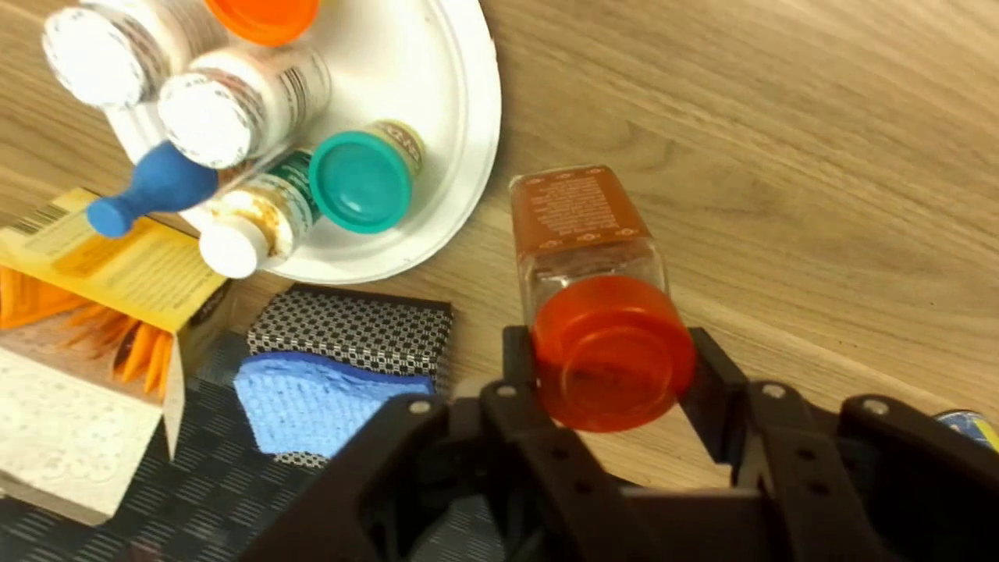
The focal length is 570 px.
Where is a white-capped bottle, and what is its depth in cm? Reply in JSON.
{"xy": [247, 96], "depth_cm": 24.0}
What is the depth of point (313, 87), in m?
0.29
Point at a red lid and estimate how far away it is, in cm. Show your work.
Pixel: (609, 332)
Endpoints: (537, 361), (692, 344)
Size in pixels = √((692 − 537)² + (361 − 344)²) = 156 px
Real size ≈ 3.9 cm
Distance = focal length × real size ÷ size in pixels = 570 × 3.9 ÷ 156 = 14.2 cm
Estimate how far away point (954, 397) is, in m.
0.37
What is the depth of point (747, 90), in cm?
28.4
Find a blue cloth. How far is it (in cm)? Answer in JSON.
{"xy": [310, 396], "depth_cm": 32.2}
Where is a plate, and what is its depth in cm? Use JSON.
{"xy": [407, 49], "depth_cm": 29.2}
